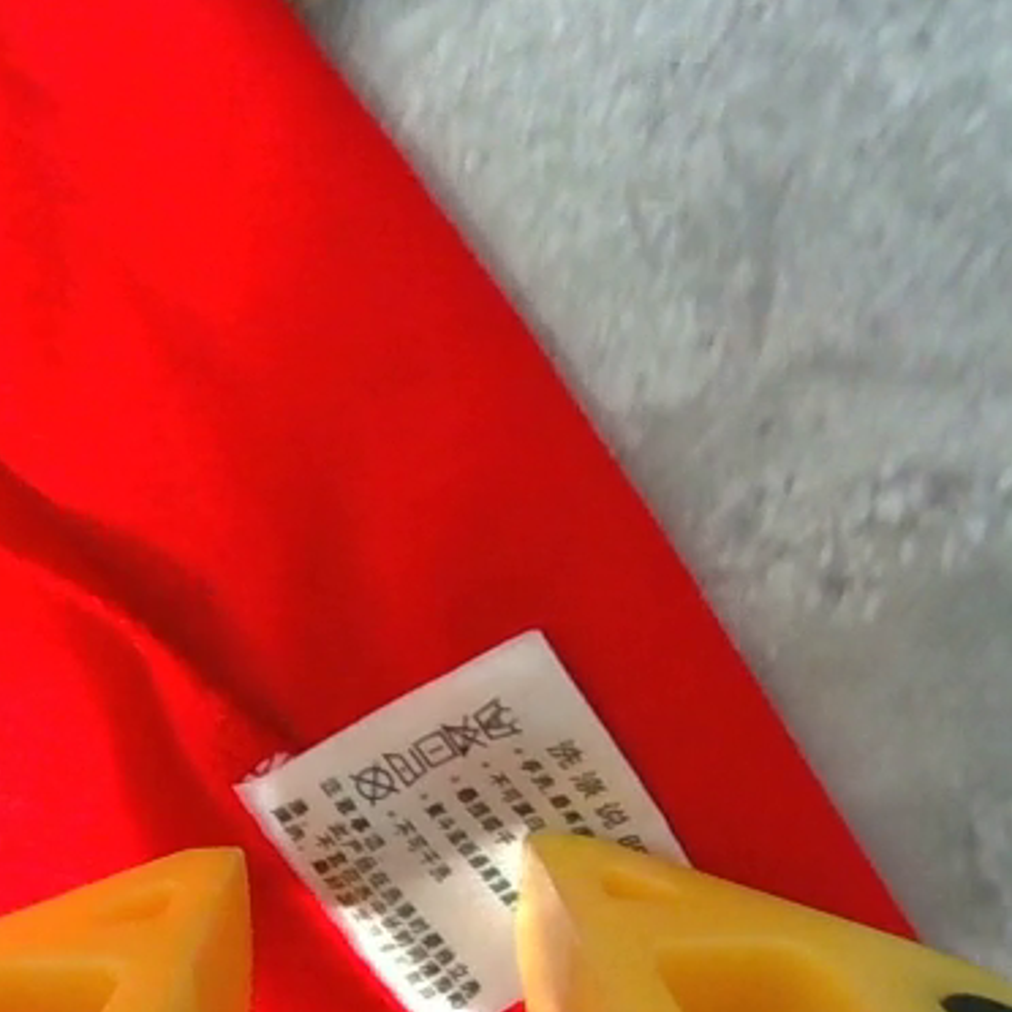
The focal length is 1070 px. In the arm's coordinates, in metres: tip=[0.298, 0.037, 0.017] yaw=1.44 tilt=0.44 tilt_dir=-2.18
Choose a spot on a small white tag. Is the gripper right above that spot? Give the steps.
Small white tag: pixel (403, 820)
Spot straight below the gripper: (389, 883)
Offset right in the picture ~ 0.001 m
Offset up in the picture ~ 0.006 m
Picture right, in the arm's axes = (cos(yaw), sin(yaw)) = (cos(1.44), sin(1.44)) = (0.130, 0.991)
Picture up, in the arm's axes = (-sin(yaw), cos(yaw)) = (-0.991, 0.130)
Move = offset right * picture right + offset up * picture up = 0.001 * (0.130, 0.991) + 0.006 * (-0.991, 0.130) = (-0.006, 0.002) m
New position = tip + move = (0.298, 0.037) + (-0.006, 0.002) = (0.292, 0.039) m
Distance to move = sqrt((-0.006)**2 + 0.002**2) = 0.006 m
Lined up (within 0.02 m)? 0.006 < 0.02, so yes
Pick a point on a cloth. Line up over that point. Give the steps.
Cloth: pixel (28, 420)
Spot straight below the gripper: (389, 883)
Offset right in the picture ~ -0.034 m
Offset up in the picture ~ 0.040 m
Picture right, in the arm's axes = (cos(yaw), sin(yaw)) = (cos(1.44), sin(1.44)) = (0.130, 0.991)
Picture up, in the arm's axes = (-sin(yaw), cos(yaw)) = (-0.991, 0.130)
Move = offset right * picture right + offset up * picture up = -0.034 * (0.130, 0.991) + 0.040 * (-0.991, 0.130) = (-0.044, -0.028) m
New position = tip + move = (0.298, 0.037) + (-0.044, -0.028) = (0.254, 0.009) m
Distance to move = sqrt((-0.044)**2 + (-0.028)**2) = 0.052 m
Lined up before the move (within 0.02 m)? 0.052 >= 0.02, so no
